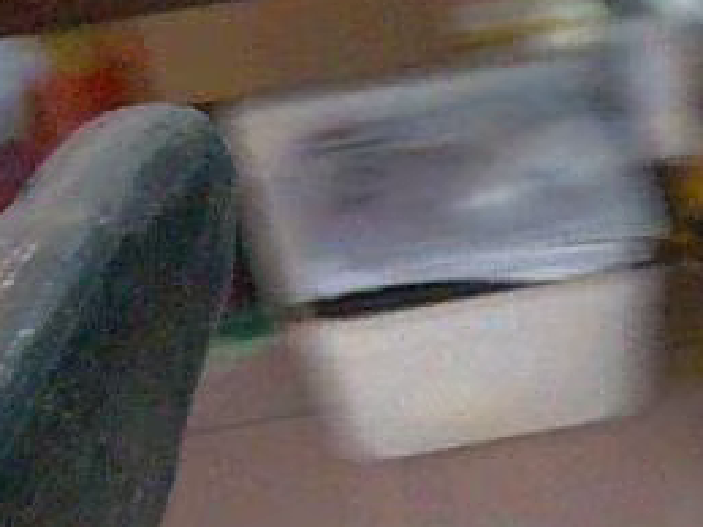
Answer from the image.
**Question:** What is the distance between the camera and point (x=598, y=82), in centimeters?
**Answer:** 94.4

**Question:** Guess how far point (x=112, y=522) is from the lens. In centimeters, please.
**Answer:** 8.0

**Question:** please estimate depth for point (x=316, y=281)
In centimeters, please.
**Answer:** 88.4

